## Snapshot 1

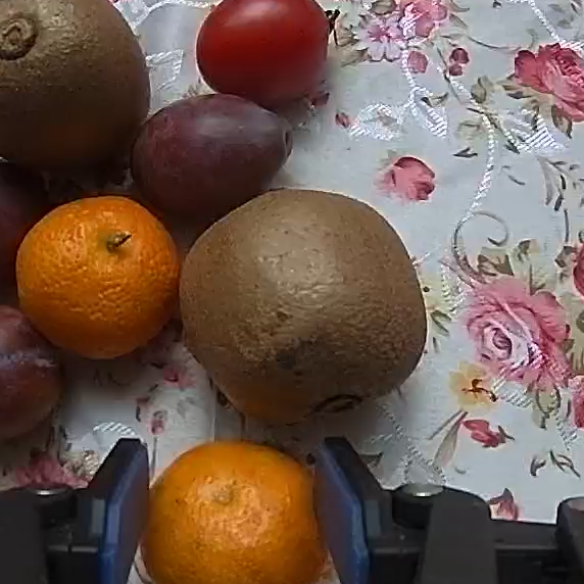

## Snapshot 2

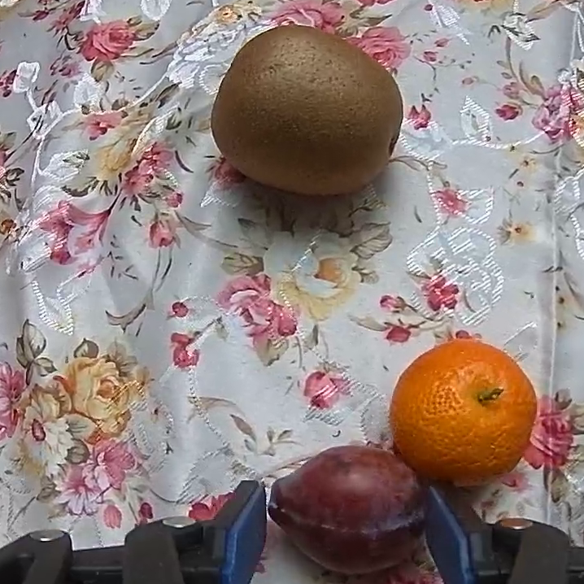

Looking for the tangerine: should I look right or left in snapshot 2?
right

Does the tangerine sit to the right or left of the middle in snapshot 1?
left

